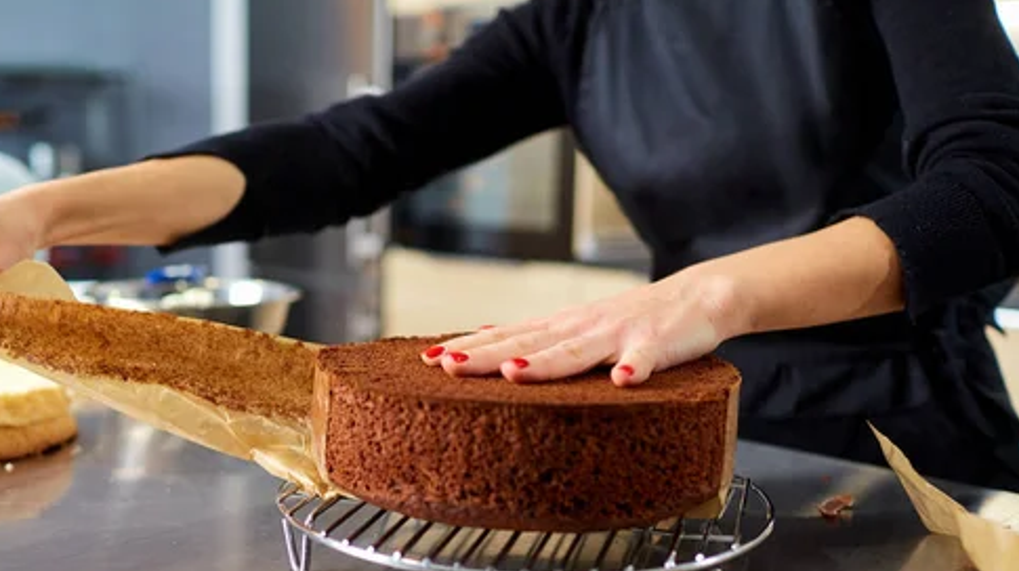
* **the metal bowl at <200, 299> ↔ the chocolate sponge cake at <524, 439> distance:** 0.57m
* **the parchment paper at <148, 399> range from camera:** 1.06m
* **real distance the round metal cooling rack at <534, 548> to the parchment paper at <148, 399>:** 0.25m
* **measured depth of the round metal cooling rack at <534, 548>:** 0.98m
